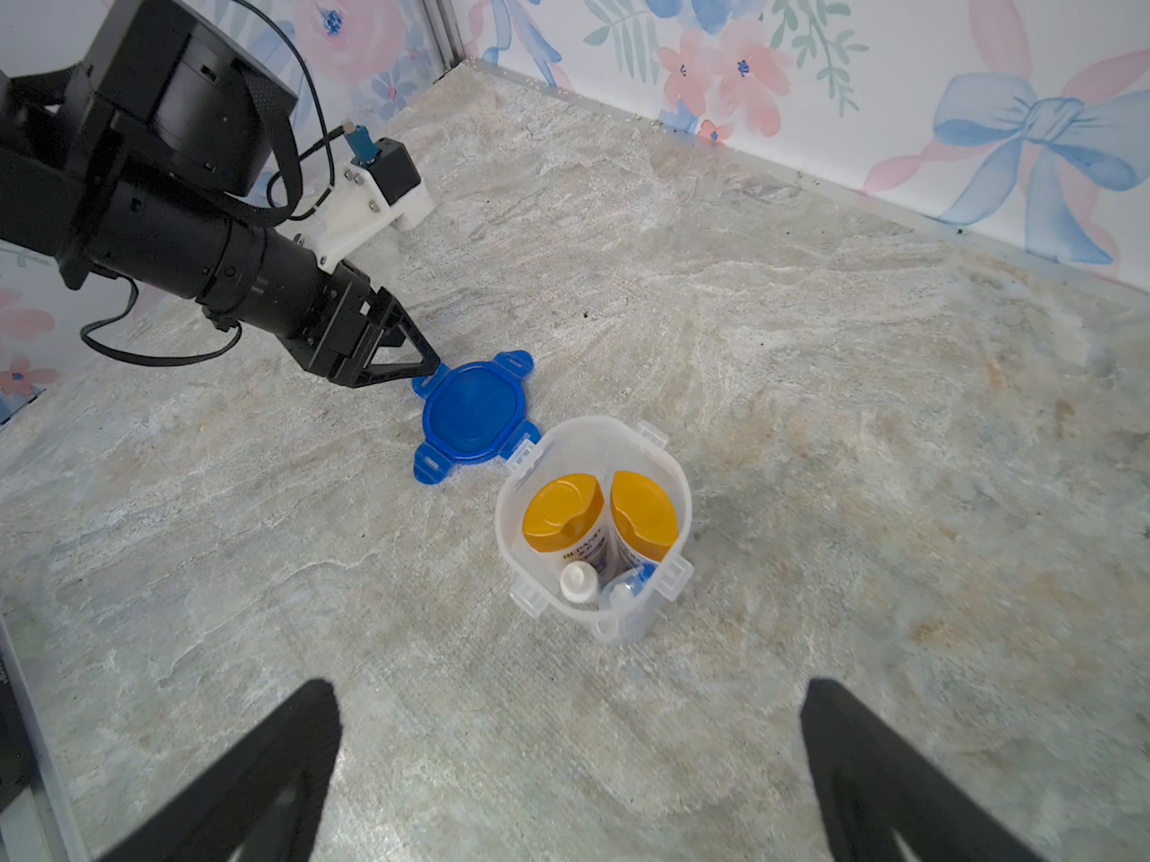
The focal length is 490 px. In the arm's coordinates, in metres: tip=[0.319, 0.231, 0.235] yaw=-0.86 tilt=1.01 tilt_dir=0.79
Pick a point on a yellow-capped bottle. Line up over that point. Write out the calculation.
Yellow-capped bottle: pixel (568, 525)
Going straight down, the gripper lands at: (631, 730)
Offset right in the picture ≈ -0.020 m
Offset up in the picture ≈ 0.074 m
Picture right, in the arm's axes = (cos(yaw), sin(yaw)) = (cos(-0.86), sin(-0.86)) = (0.652, -0.758)
Picture up, in the arm's axes = (-sin(yaw), cos(yaw)) = (0.758, 0.652)
Move = offset right × picture right + offset up × picture up = -0.020 × (0.652, -0.758) + 0.074 × (0.758, 0.652) = (0.043, 0.063) m
Target = tip + move = (0.319, 0.231) + (0.043, 0.063) = (0.362, 0.294) m
Distance to move = √(0.043² + 0.063²) = 0.076 m
Lined up before moving (within 0.02 m)? 0.076 ≥ 0.02, so no
